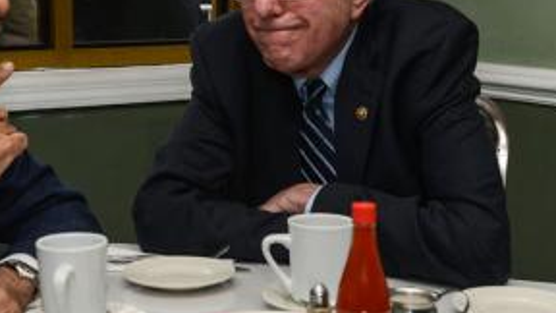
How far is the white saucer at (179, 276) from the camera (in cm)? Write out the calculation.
Endpoints: (122, 273), (235, 273)
True size ~ 16.8 cm
Size in the image = 235 - 122 = 113 px
Focal length ~ 990 px
Depth = focal length * true size / size in the image = 990 * 16.8 / 113 = 147.2 cm
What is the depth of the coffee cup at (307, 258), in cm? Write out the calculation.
Endpoints: (260, 247), (350, 247)
True size ~ 11.4 cm
Size in the image = 350 - 260 = 90 px
Depth = focal length * true size / size in the image = 990 * 11.4 / 90 = 125.4 cm
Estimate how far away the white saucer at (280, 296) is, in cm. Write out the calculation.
Endpoints: (261, 294), (305, 304)
True size ~ 6.1 cm
Size in the image = sqrt((305 - 261)**2 + (304 - 294)**2) = 45 px
Depth = focal length * true size / size in the image = 990 * 6.1 / 45 = 134.2 cm
